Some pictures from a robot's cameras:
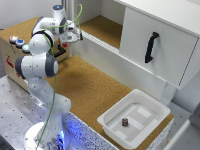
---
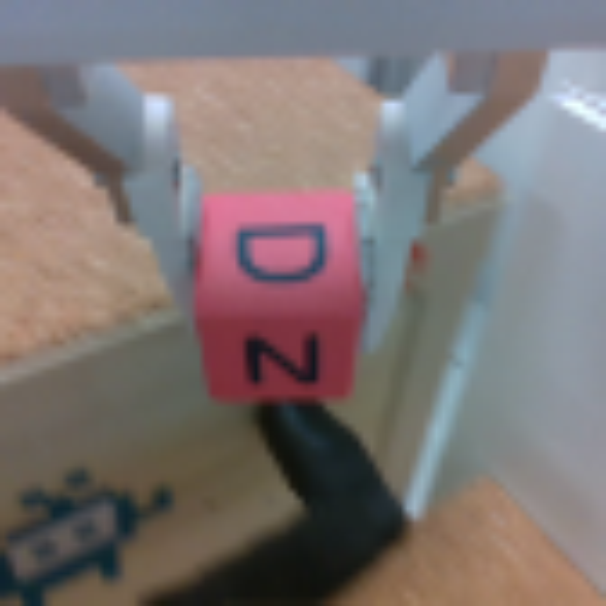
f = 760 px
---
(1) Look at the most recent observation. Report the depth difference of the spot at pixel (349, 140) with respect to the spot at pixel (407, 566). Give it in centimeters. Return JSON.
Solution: {"estimate_cm": -11.4}
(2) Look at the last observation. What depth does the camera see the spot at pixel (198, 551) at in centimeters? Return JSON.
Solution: {"estimate_cm": 36.4}
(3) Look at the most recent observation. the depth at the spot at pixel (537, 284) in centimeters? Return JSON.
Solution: {"estimate_cm": 41.3}
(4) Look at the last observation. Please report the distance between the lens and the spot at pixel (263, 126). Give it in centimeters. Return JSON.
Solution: {"estimate_cm": 33.9}
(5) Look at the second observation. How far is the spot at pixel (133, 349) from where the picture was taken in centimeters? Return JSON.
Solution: {"estimate_cm": 24.7}
